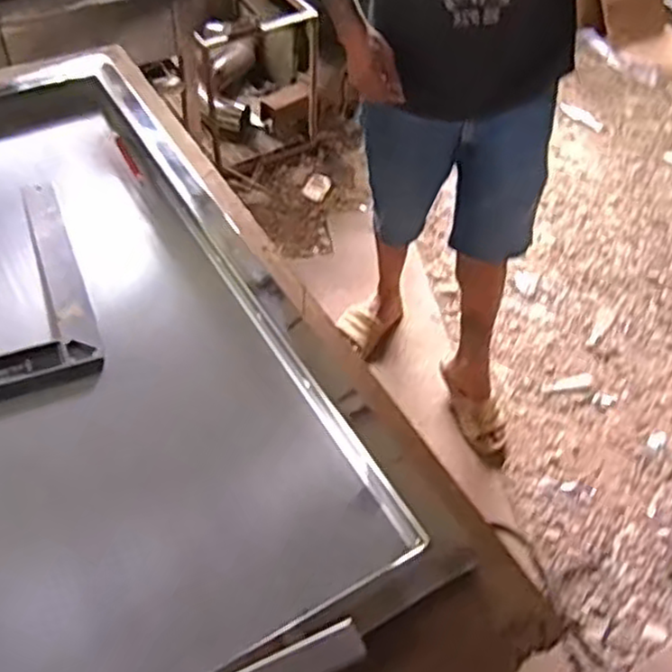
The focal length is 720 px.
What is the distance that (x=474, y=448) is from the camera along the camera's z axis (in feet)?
5.825

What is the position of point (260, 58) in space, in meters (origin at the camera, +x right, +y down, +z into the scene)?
(-0.272, -0.995, 2.539)

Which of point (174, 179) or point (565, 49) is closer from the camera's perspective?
point (174, 179)

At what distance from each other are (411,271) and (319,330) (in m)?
1.237

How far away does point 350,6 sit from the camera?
1.224 metres

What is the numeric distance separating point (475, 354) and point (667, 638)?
70.7cm

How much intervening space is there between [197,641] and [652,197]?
2.380 m

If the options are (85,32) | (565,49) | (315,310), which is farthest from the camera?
(85,32)

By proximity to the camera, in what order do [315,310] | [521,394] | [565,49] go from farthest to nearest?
1. [521,394]
2. [565,49]
3. [315,310]

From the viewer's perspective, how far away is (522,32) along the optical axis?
1.215 meters

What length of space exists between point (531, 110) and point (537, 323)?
88.1 cm

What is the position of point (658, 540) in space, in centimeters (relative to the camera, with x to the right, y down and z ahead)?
(74.0, 46.9, 169.8)

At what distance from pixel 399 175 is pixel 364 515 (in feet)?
3.182

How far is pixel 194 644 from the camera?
0.634 metres

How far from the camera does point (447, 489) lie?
759mm

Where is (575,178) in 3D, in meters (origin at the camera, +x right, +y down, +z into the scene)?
(0.844, -0.561, 2.573)

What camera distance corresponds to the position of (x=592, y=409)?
192.1cm

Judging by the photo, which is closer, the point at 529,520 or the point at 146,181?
the point at 146,181

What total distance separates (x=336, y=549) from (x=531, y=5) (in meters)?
0.946

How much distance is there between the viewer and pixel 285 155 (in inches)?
93.05

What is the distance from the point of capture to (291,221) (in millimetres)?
2227

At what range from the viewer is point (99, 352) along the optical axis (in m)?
0.813

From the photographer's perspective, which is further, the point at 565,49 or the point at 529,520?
the point at 529,520
